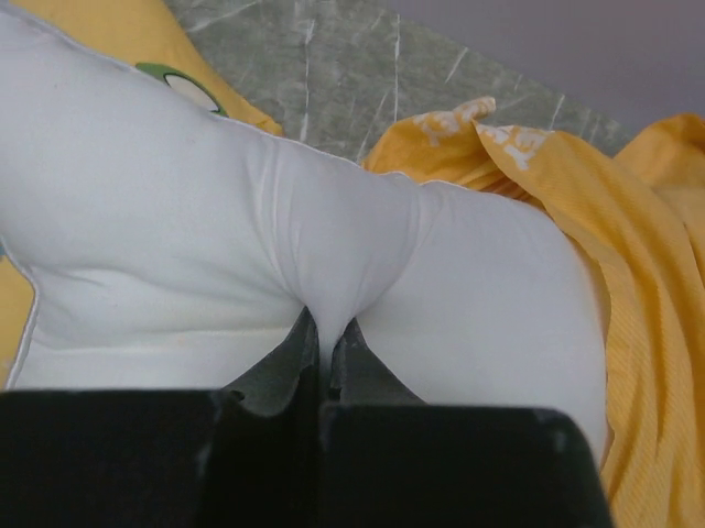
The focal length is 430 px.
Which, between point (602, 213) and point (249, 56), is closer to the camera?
point (602, 213)

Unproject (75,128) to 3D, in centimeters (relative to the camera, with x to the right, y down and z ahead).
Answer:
(-9.8, -4.9, 15.2)

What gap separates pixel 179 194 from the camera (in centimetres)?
15.1

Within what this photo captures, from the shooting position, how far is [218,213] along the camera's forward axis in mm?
150

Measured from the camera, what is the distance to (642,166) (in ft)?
1.479

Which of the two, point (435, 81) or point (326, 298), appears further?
point (435, 81)

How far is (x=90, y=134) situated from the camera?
152 millimetres

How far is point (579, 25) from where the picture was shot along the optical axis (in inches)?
18.19

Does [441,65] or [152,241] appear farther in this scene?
[441,65]

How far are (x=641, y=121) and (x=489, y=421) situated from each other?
69.7 cm

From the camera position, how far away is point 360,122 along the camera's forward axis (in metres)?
0.441

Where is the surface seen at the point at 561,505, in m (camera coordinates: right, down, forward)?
(0.014, 0.016, 0.029)

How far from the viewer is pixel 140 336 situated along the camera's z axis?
0.149 metres

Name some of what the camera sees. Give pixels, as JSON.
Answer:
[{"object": "pillowcase", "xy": [633, 253]}]

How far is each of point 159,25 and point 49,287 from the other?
236 millimetres

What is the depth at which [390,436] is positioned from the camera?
0.032 meters

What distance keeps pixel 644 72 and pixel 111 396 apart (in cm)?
64.1

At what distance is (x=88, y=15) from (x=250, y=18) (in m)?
0.181
